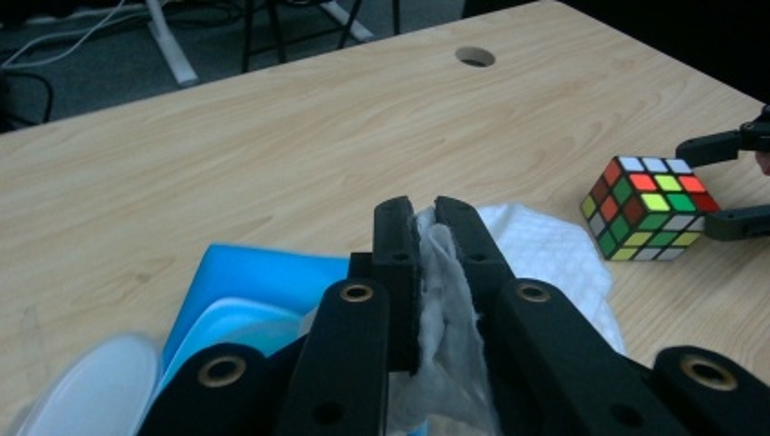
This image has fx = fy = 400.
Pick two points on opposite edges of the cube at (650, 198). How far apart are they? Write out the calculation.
Real size ≈ 7.5 cm
Opposite edges: (650, 157), (650, 258)
Apparent size = 258 - 157 = 101 px
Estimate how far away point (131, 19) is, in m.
1.651
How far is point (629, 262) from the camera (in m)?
0.298
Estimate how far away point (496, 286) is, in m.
0.079
